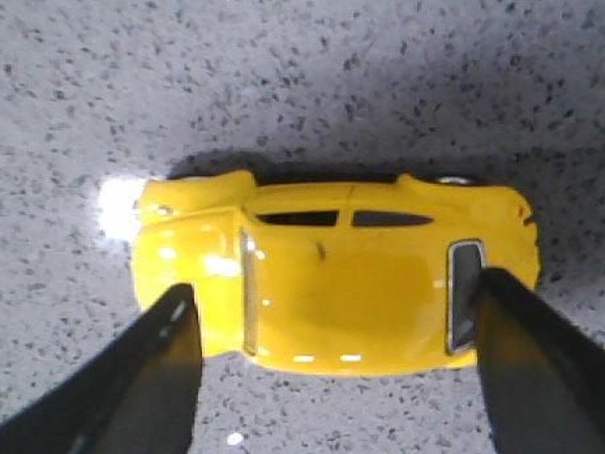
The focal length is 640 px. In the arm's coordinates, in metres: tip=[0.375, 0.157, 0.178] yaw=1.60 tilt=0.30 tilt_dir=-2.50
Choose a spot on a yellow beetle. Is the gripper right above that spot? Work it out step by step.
Yellow beetle: pixel (334, 278)
Where the gripper would land: (367, 282)
Error right in the image: about -0.007 m
Error up in the image: about 0.000 m
Image right, in the arm's axes = (cos(yaw), sin(yaw)) = (cos(1.60), sin(1.60)) = (-0.029, 1.000)
Image up, in the arm's axes = (-sin(yaw), cos(yaw)) = (-1.000, -0.029)
Move = error right * image right + error up * image up = -0.007 * (-0.029, 1.000) + 0.000 * (-1.000, -0.029) = (0.000, -0.007) m
New position = tip + move = (0.375, 0.157) + (0.000, -0.007) = (0.375, 0.150) m
Length of the move = sqrt(0.000^2 + (-0.007)^2) = 0.007 m
Lined up (within 0.02 m)? 0.007 < 0.02, so yes
